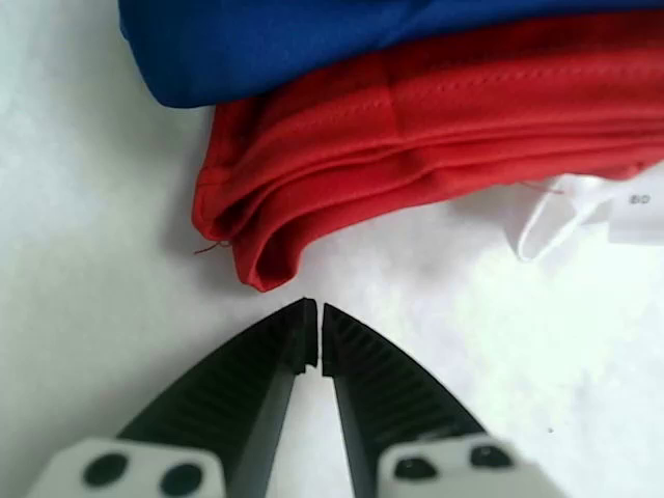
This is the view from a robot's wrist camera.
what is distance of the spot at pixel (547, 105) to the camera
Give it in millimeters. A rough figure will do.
around 84 millimetres

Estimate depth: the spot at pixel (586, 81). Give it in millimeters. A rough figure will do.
around 81 millimetres

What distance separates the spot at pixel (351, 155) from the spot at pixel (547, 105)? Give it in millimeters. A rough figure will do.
around 37 millimetres

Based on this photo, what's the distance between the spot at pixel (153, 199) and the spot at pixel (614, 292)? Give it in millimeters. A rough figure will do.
around 138 millimetres

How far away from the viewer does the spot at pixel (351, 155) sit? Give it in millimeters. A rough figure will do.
around 94 millimetres

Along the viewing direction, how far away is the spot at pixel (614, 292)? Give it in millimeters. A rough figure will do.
around 137 millimetres

